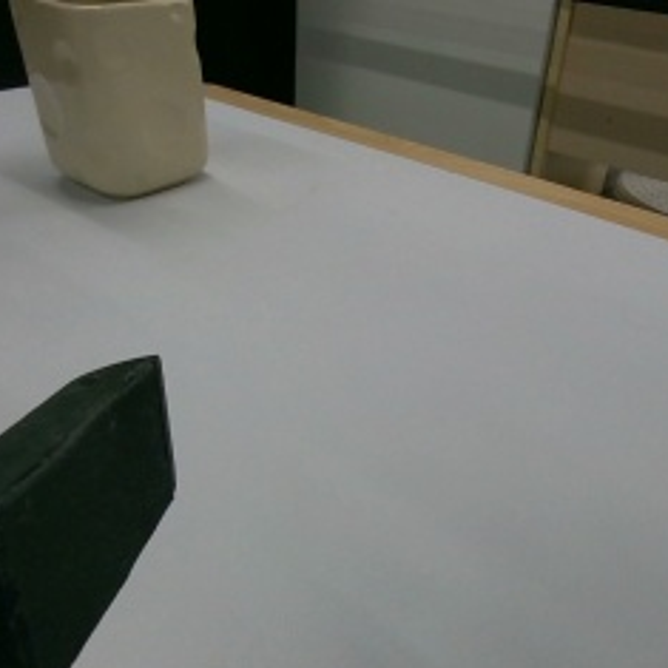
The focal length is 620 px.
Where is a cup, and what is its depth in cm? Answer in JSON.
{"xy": [117, 92], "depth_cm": 34.0}
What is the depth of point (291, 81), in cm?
155.0
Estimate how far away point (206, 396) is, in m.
0.236
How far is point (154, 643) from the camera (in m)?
0.156
